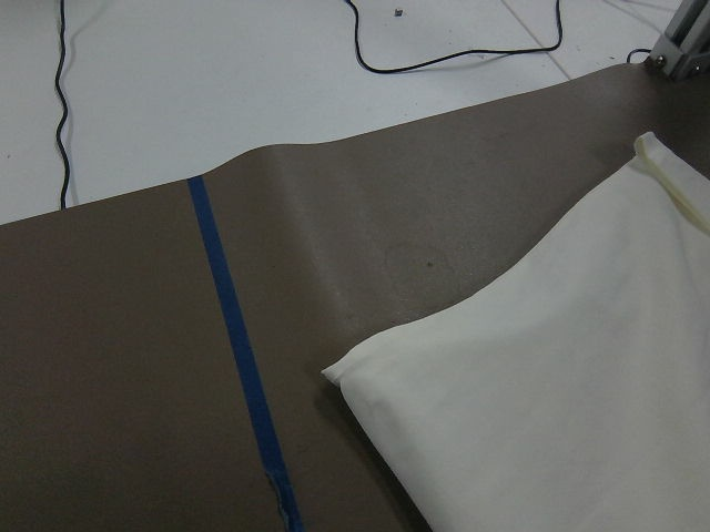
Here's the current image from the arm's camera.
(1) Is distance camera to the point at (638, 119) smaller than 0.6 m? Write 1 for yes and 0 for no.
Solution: 1
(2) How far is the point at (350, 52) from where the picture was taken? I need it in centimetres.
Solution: 58.0 cm
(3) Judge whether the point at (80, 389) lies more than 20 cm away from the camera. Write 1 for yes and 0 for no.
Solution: 1
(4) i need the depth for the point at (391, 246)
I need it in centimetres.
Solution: 32.1 cm
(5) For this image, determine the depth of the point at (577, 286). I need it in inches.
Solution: 12.2 in
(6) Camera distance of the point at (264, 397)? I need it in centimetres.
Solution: 27.1 cm
